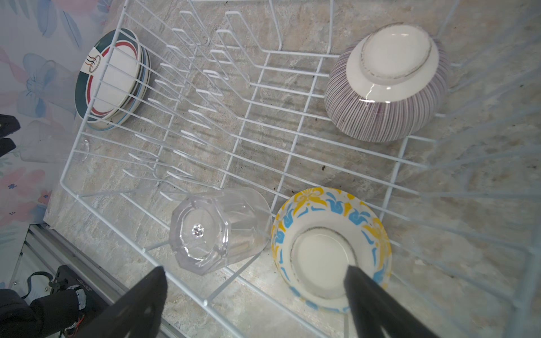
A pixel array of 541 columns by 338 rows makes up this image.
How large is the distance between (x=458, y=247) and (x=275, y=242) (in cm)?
17.8

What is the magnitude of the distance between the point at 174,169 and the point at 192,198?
7.76 inches

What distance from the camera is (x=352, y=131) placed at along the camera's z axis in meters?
0.203

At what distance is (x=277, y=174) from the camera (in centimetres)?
26.9

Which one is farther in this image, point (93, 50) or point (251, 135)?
point (93, 50)

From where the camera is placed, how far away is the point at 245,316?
25.4 centimetres

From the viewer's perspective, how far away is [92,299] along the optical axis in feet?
1.192

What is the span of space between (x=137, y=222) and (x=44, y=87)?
456mm

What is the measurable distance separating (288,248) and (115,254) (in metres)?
0.373

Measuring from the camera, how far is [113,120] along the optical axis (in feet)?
1.219

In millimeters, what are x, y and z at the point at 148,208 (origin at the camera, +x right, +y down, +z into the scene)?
(-200, 69, 356)

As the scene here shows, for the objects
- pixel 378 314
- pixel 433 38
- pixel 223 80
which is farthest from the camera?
pixel 223 80

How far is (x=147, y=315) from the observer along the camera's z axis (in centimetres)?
7.9

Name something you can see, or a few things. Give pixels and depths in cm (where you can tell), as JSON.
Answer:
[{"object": "clear glass cup", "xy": [216, 231]}, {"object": "upturned purple-striped bowl", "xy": [386, 87], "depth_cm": 16.4}, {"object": "upturned yellow-blue bowl", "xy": [322, 248], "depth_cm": 15.9}]

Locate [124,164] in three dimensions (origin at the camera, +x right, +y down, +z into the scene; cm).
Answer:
(-28.0, -1.0, 40.6)

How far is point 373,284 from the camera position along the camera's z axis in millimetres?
76

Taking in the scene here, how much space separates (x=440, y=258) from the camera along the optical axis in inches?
7.43

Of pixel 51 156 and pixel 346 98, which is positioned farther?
pixel 51 156
